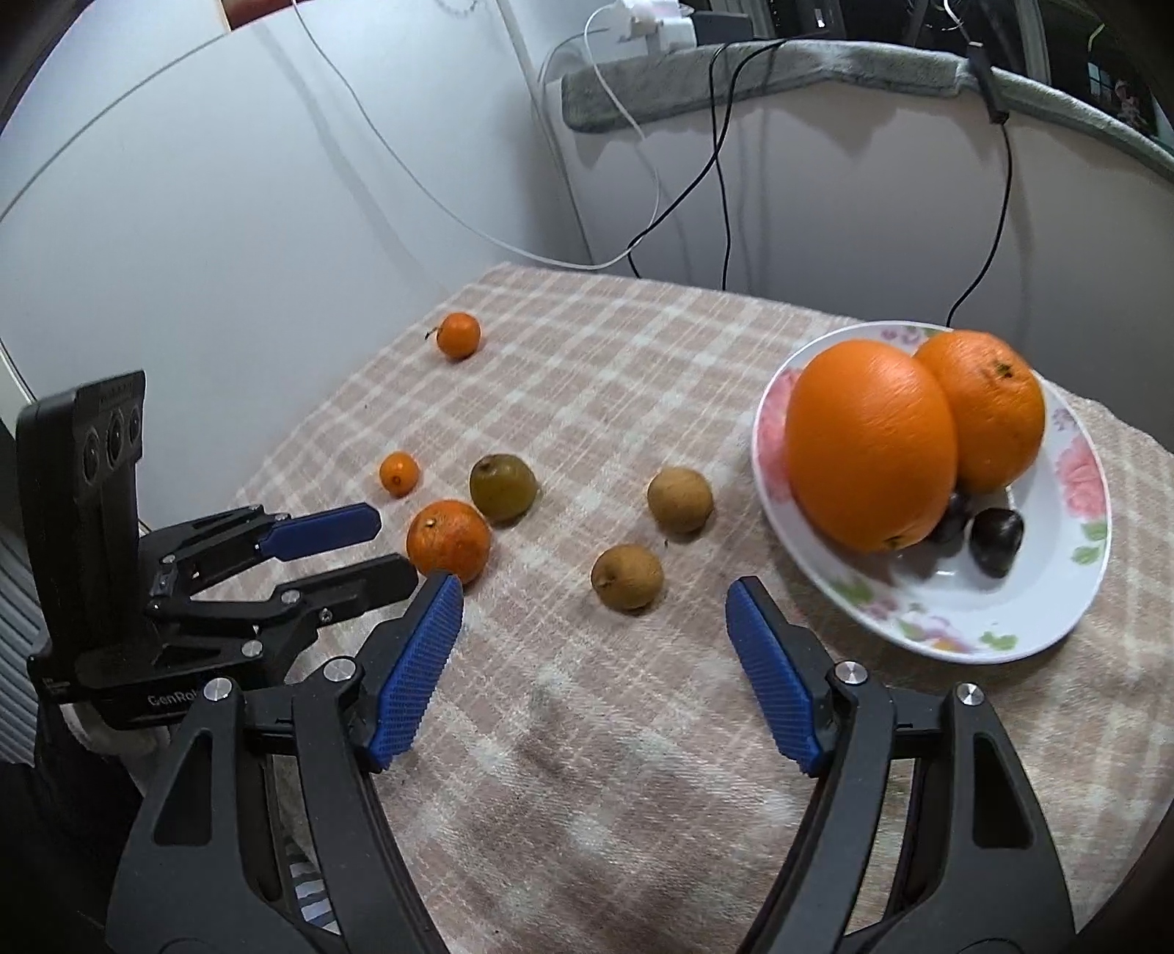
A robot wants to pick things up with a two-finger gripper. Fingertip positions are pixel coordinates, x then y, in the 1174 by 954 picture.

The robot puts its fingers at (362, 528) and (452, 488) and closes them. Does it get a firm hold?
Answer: No

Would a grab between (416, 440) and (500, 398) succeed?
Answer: No

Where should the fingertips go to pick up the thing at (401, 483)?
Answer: [[362, 498], [448, 456]]

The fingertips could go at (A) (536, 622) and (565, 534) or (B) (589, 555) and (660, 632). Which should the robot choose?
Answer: B

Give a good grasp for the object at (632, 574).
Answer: [[618, 634], [638, 539]]

